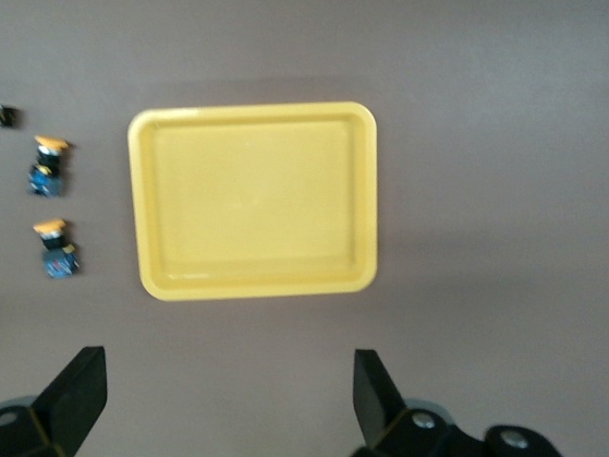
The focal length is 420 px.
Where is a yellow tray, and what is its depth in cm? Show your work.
Pixel: (254, 197)
Opposite edges: (134, 206), (376, 196)
Apparent span = sqrt((376 - 134)**2 + (206 - 196)**2) = 242 px
True span ~ 33.5 cm
Distance from the camera = focal length * true span / apparent span = 420 * 33.5 / 242 = 58.1 cm
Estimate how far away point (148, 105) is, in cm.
58.6
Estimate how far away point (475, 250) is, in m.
0.624
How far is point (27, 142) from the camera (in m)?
0.592
